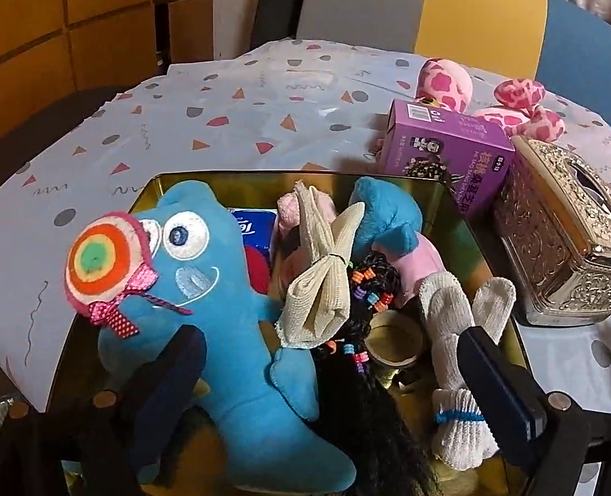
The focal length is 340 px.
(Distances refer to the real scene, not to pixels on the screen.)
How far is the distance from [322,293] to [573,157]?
0.307m

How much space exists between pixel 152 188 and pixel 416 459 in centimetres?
29.8

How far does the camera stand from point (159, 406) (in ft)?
0.243

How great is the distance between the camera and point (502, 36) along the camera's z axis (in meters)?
0.718

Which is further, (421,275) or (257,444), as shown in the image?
(421,275)

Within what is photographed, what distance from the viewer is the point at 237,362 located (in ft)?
0.540

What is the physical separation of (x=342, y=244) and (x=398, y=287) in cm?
5.4

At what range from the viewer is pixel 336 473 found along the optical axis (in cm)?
14.2

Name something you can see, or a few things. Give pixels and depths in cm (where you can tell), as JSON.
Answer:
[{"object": "black braided hair", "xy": [367, 406], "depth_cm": 18.2}, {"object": "white socks", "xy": [456, 372]}, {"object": "blue plush", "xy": [223, 306], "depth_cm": 17.4}, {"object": "gold tray", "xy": [450, 206], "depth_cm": 27.8}, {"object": "purple box", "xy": [445, 156], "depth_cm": 27.8}, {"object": "patterned tablecloth", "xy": [223, 112], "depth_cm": 49.2}]

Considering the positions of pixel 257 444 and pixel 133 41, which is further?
pixel 133 41

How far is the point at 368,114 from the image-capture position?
49.9cm

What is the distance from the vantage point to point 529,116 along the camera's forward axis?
0.349m

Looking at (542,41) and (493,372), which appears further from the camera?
(542,41)

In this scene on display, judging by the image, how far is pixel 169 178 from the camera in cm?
29.6

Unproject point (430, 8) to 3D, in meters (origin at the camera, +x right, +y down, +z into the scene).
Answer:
(0.351, -0.694, 0.755)

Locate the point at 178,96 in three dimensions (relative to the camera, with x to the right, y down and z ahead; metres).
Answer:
(-0.234, -0.270, 0.543)

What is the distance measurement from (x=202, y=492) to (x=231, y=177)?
253 mm

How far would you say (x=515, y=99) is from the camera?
34.1 centimetres
